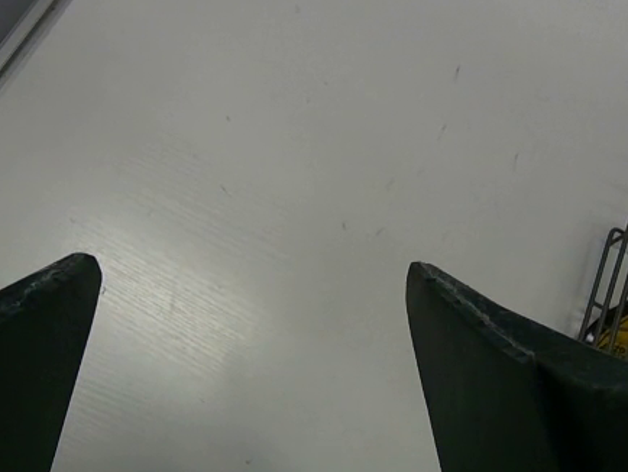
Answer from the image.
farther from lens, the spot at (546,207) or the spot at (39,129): the spot at (546,207)
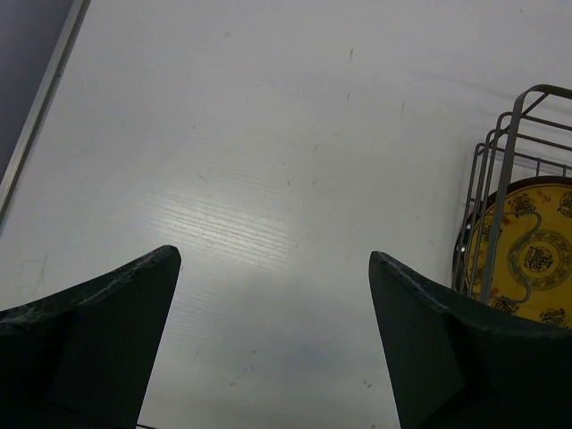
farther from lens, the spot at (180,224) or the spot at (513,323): the spot at (180,224)
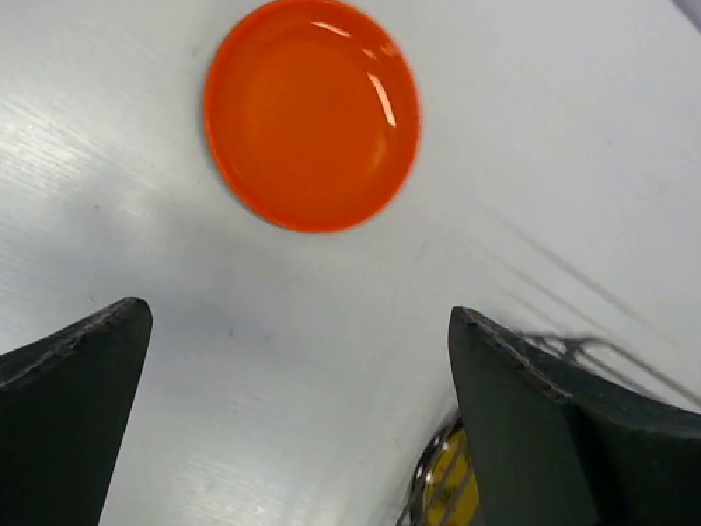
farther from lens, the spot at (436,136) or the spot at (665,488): the spot at (436,136)
